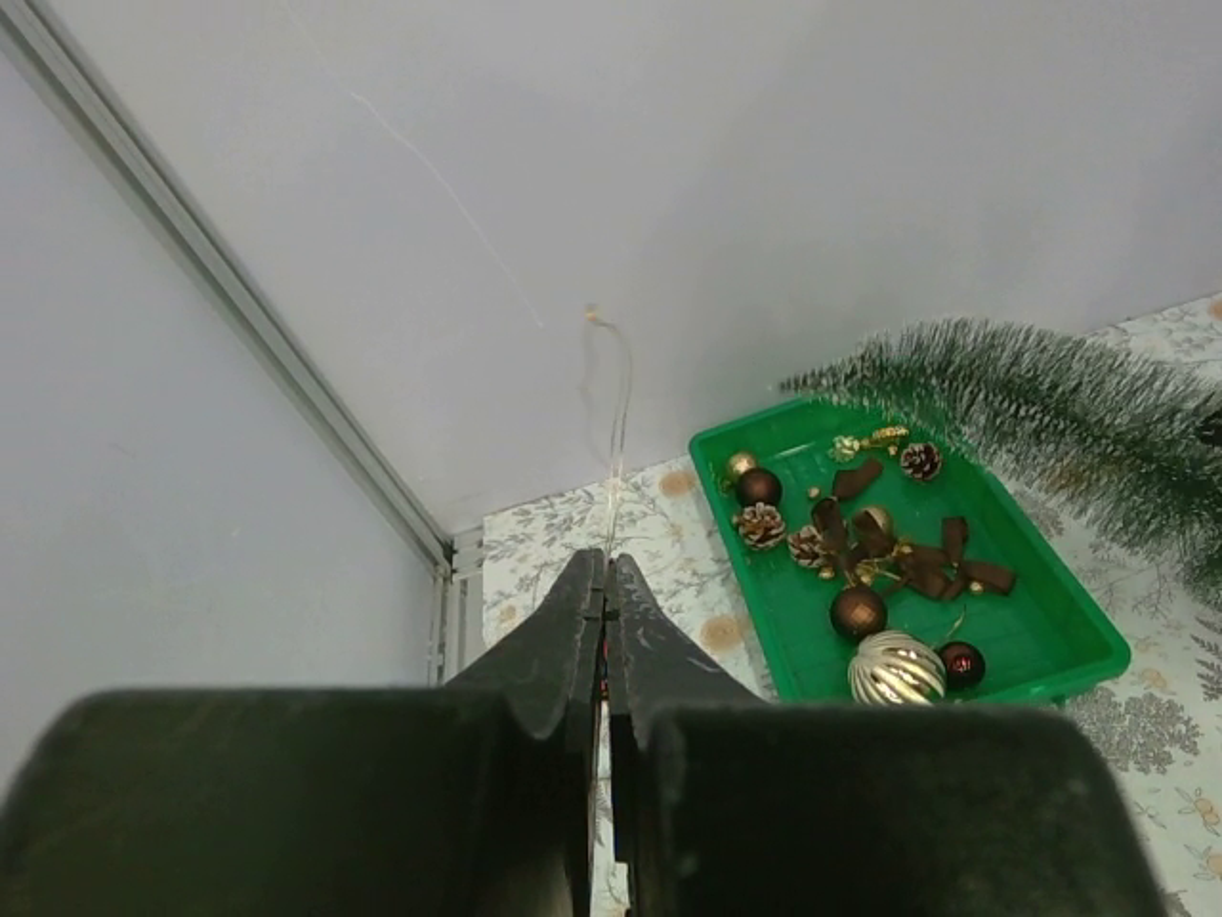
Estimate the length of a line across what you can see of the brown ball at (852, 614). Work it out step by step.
Physical size: about 4.7 cm
Endpoints: (831, 623), (882, 602)
Size in the image = sqrt((882 - 831)^2 + (623 - 602)^2) = 55 px
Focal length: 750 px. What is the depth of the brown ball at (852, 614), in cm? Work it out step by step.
Distance = focal length * physical size / size in the image = 750 * 4.7 / 55 = 64.1 cm
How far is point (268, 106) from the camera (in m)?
0.555
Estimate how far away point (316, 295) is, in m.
0.668
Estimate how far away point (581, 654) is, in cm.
8.9
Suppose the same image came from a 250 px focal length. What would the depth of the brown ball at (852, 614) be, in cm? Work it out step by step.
Distance = focal length * physical size / size in the image = 250 * 4.7 / 55 = 21.4 cm
